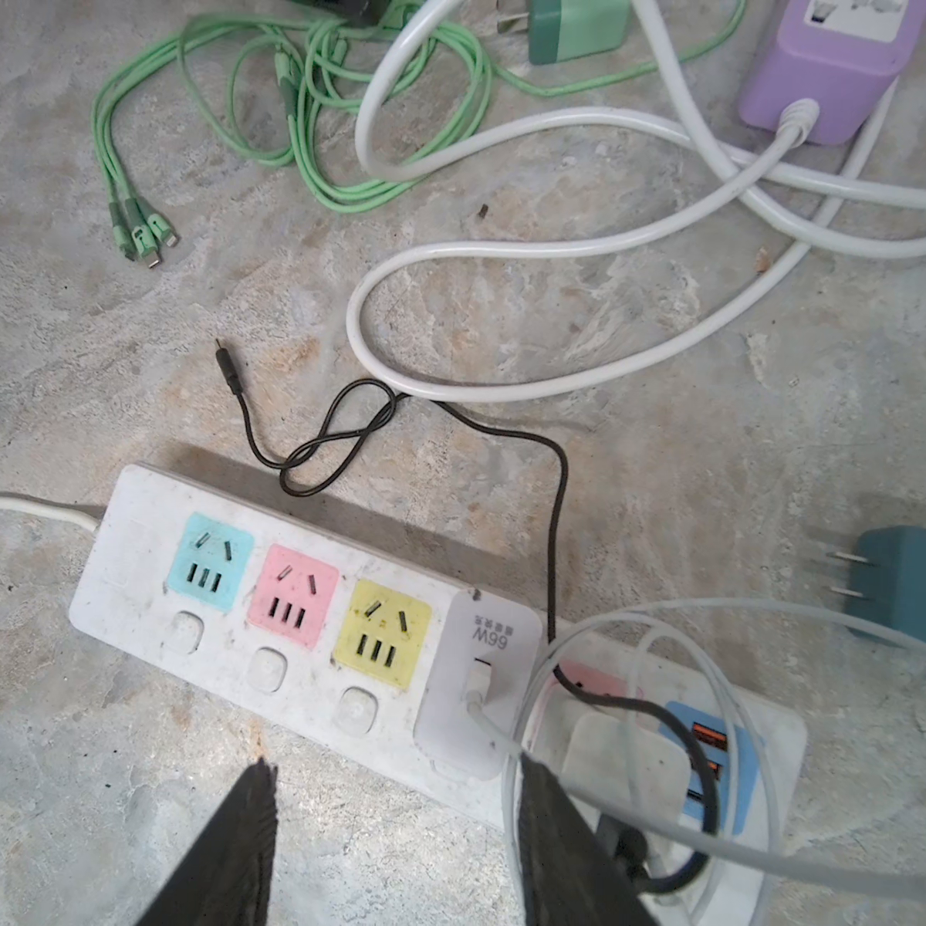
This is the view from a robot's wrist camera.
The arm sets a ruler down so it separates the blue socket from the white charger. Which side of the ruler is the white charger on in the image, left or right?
Right
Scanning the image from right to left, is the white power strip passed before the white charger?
No
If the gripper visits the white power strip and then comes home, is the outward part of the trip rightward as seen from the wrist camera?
No
